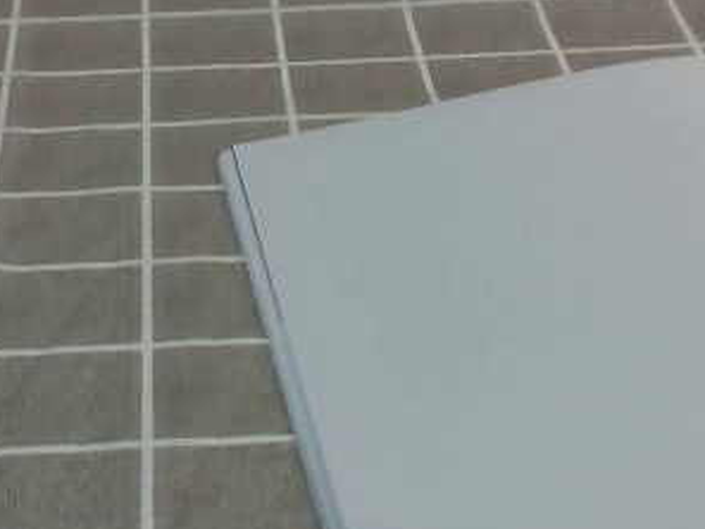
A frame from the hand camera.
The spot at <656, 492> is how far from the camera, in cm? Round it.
34

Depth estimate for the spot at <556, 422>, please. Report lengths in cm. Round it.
35

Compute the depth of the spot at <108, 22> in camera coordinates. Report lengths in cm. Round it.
53

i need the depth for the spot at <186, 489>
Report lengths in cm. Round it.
33

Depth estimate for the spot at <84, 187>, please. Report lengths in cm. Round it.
44

